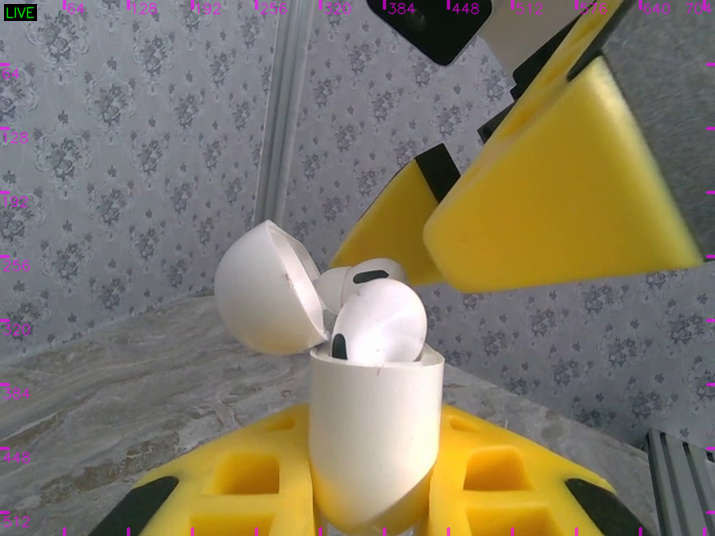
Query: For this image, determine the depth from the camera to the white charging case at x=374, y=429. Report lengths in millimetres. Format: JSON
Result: {"result_mm": 65}
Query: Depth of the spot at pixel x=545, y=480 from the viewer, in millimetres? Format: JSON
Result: {"result_mm": 66}
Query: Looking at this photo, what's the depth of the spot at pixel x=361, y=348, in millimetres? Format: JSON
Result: {"result_mm": 69}
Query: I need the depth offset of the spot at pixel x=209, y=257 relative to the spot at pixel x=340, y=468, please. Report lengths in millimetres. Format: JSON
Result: {"result_mm": 711}
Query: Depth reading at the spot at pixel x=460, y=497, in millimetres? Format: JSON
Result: {"result_mm": 62}
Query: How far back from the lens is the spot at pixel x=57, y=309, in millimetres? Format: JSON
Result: {"result_mm": 556}
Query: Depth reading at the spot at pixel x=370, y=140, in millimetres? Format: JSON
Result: {"result_mm": 711}
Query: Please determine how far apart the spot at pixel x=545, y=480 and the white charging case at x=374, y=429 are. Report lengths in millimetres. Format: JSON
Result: {"result_mm": 27}
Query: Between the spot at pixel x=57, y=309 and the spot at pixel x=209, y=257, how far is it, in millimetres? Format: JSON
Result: {"result_mm": 263}
